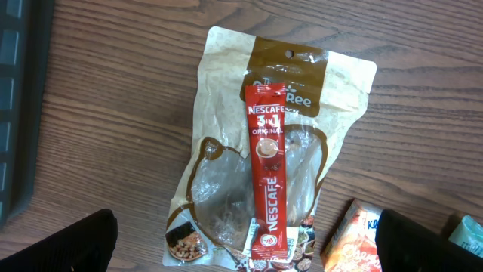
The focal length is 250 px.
- How much reach is still needed along the approach axis to get level with the red Nescafe stick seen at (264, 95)?
- 12.4 cm
- how far do I still have to push forward to be even with the snack pouch seen at (212, 226)
- 9.7 cm
- What vertical jog, in the tool frame, puts the fingertips in line with the snack pouch seen at (212, 226)?
- Down 10.2 cm
- On which side, left or right, of the fingers is the snack pouch seen at (212, 226)?
- Left
- Tell me which way, left or right, the TCP should go for the red Nescafe stick.
- Right
